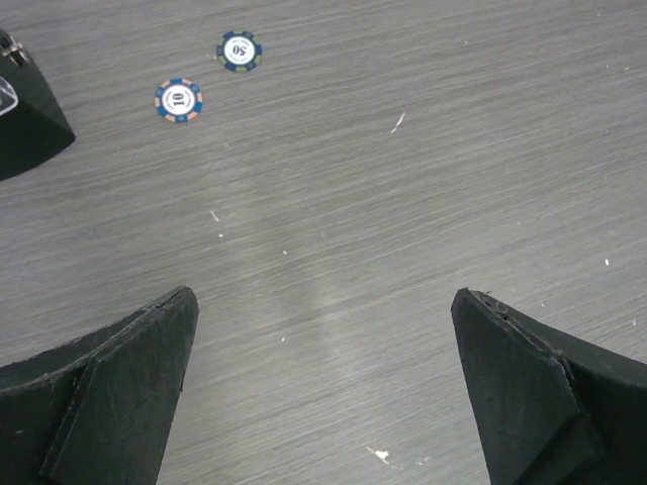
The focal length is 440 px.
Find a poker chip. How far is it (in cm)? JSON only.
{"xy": [240, 47], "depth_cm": 39.6}
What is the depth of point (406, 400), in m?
0.374
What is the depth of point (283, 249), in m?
0.377
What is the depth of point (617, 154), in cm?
43.6
